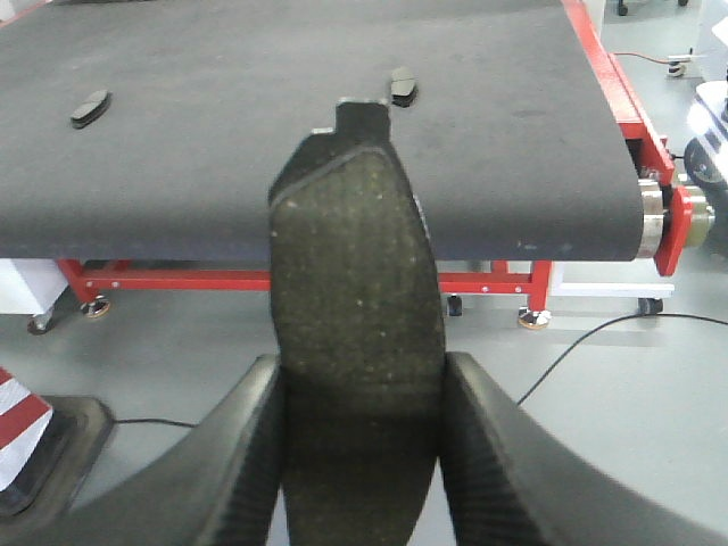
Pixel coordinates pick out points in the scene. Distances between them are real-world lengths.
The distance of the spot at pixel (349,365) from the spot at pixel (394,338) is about 0.011 m.
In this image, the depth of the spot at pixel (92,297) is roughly 1.779 m.
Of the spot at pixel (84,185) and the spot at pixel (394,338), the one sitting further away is the spot at pixel (84,185).
